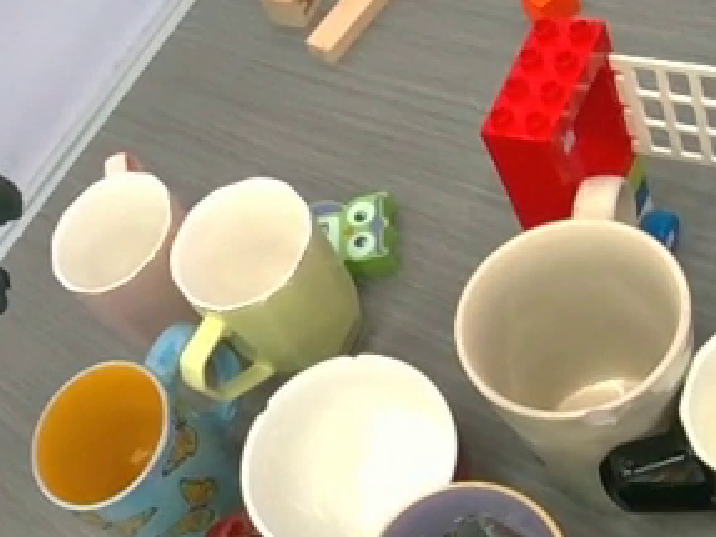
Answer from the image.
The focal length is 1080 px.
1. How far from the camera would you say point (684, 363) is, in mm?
Approximately 462 mm.
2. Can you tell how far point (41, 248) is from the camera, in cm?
Maybe 80.9 cm.
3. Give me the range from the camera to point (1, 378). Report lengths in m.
0.755 m, roughly.
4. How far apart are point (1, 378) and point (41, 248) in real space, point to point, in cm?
Close to 11.1 cm.
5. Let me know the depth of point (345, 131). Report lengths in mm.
Looks like 760 mm.
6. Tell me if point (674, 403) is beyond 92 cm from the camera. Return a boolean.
False
